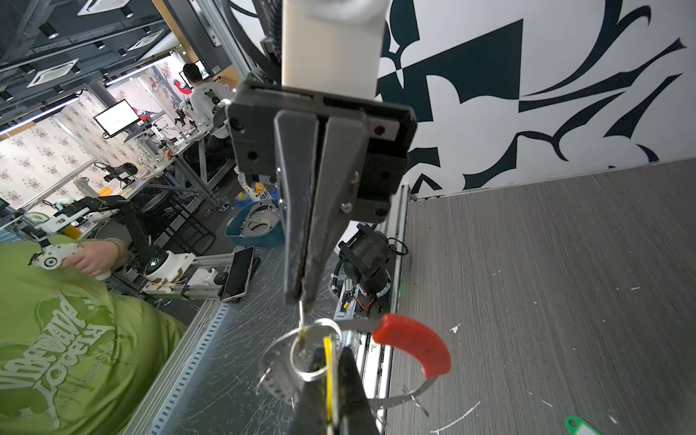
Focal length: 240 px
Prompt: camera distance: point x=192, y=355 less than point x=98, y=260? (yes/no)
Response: Yes

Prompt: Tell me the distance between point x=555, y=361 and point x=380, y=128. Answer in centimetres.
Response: 40.7

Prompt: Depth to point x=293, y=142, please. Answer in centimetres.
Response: 10.8

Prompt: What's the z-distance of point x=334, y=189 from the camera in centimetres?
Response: 10.2

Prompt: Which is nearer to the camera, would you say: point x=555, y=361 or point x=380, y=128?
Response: point x=380, y=128

